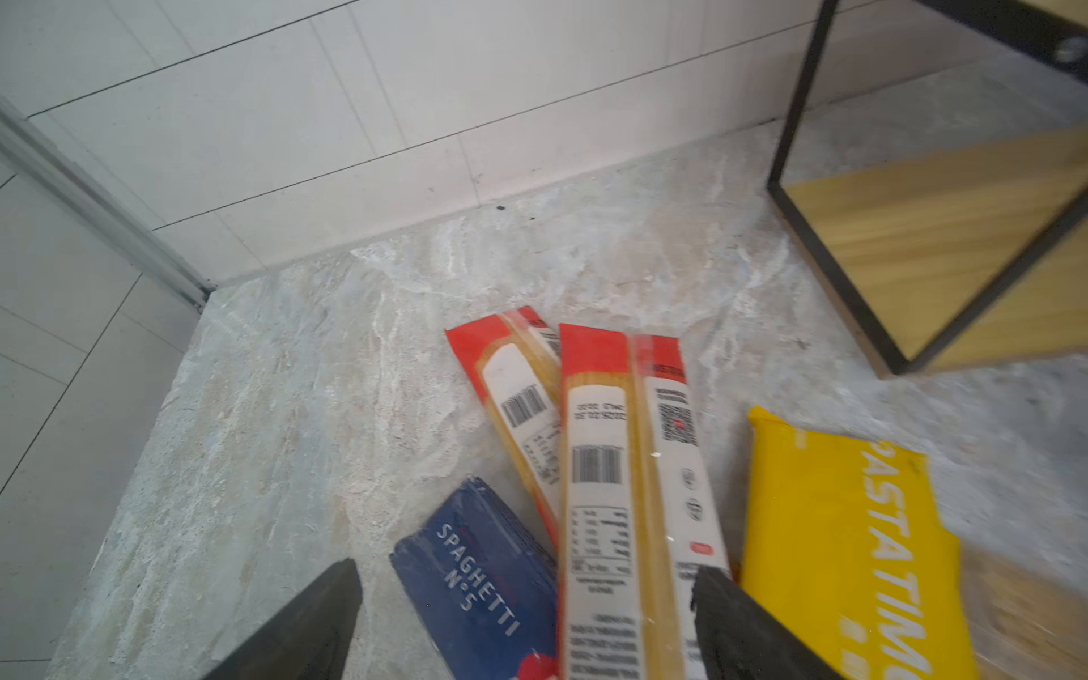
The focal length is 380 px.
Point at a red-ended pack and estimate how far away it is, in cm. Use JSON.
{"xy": [595, 470], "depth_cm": 21.4}
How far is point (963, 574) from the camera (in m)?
0.204
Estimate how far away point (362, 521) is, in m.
0.278
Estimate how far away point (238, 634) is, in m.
0.253
